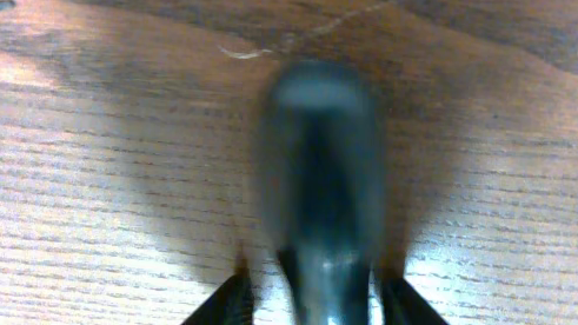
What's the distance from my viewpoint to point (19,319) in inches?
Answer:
4.3 in
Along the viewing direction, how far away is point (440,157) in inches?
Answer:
3.1 in
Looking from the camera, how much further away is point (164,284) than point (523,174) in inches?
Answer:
0.8 in
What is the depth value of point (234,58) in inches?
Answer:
2.9 in
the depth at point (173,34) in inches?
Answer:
2.9 in
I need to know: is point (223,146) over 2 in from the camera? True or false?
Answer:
true
